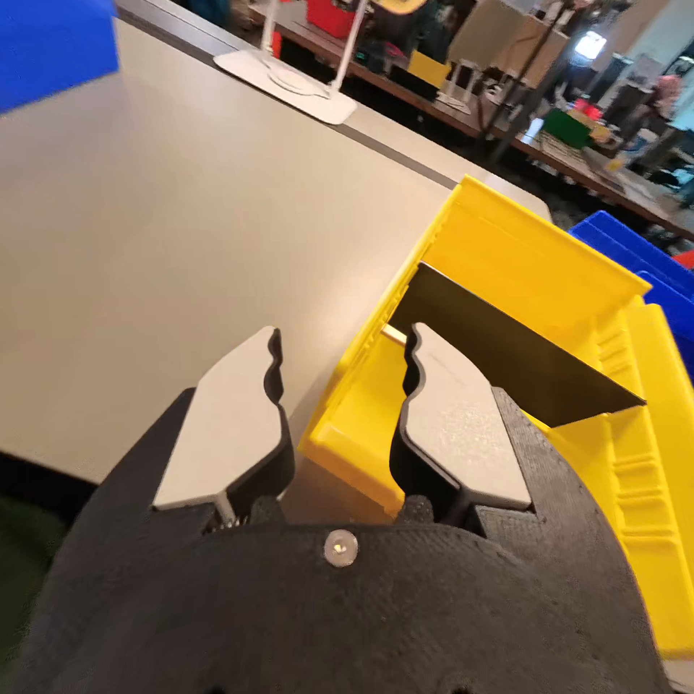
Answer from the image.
Question: How far is pixel (282, 23) from me, looking through this camera (centimetres)? Format: JSON
Answer: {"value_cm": 133.7}

Question: Tell me the distance from the camera to pixel (138, 120). (in centimetres) Format: JSON
Answer: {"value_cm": 33.4}

Question: Would you say pixel (633, 197) or pixel (62, 256) is farther from the camera? Format: JSON
Answer: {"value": "pixel (633, 197)"}

Question: Looking at this photo, would you say pixel (52, 382) is nearer to the camera than pixel (288, 118)? Format: JSON
Answer: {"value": true}

Question: Range to pixel (617, 89) (centimetres)? Format: JSON
Answer: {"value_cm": 267.7}

Question: Work out how far pixel (52, 382) is from pixel (282, 23). (in centimetres) Format: JSON
Answer: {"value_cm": 190.7}

